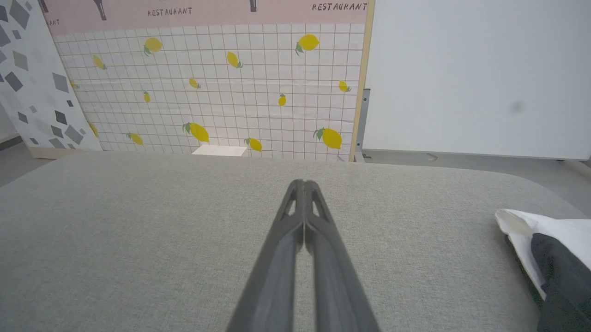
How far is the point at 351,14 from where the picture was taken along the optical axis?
726mm

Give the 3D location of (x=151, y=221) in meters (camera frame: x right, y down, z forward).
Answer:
(-0.193, 0.074, 0.299)

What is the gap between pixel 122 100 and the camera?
3.285 ft

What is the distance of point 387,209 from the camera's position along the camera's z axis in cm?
31.5

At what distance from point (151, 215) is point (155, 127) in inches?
35.49

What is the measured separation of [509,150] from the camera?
1027mm

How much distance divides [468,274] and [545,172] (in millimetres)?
1304

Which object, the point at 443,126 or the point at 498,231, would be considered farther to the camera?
the point at 443,126

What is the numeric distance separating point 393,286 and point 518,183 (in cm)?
36.2

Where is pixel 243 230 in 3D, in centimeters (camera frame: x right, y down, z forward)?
(-6.5, 8.1, 28.3)

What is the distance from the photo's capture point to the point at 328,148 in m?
0.975

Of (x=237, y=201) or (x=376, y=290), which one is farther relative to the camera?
(x=237, y=201)

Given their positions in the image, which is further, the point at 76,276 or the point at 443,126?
the point at 443,126

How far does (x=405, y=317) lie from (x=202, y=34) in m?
0.977

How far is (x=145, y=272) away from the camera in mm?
236

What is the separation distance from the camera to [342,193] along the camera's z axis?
1.146ft

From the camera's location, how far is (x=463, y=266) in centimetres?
23.7

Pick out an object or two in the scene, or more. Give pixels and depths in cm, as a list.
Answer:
- plain white wall (475,74): 89.5 cm
